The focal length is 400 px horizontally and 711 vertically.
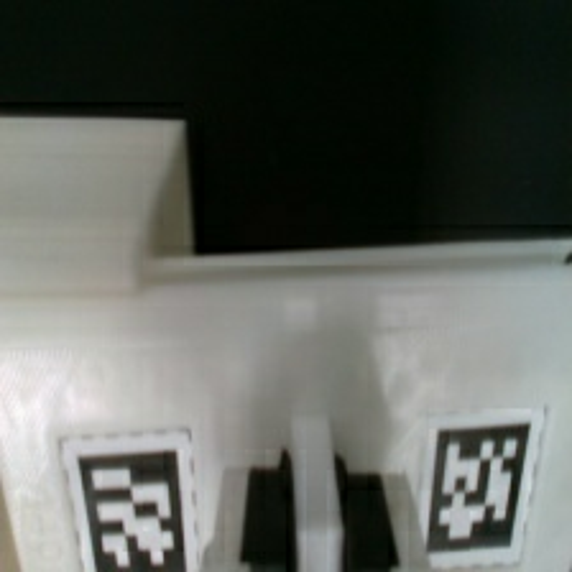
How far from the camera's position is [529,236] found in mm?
141

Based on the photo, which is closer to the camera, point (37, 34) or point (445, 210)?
point (37, 34)

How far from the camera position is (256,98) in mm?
123

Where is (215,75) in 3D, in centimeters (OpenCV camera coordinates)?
(-2.2, -3.5, 12.1)

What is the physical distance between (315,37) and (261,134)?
0.075 feet

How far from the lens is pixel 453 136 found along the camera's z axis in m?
0.130

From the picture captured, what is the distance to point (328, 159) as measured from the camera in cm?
12.9

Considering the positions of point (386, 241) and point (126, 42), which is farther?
point (386, 241)

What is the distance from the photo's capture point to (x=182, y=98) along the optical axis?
12.2 cm

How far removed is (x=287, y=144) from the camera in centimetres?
12.7

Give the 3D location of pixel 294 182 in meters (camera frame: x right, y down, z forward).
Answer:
(0.002, -0.018, 0.130)

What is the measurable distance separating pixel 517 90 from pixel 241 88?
0.284ft

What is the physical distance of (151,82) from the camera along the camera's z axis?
0.395 feet

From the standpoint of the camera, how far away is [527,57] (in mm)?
125

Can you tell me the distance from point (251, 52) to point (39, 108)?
2.50 inches

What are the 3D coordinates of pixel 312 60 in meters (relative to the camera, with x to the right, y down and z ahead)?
(0.007, -0.038, 0.122)

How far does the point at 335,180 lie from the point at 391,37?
29 millimetres

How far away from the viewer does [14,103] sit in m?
0.119

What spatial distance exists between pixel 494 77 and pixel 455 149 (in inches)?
0.63
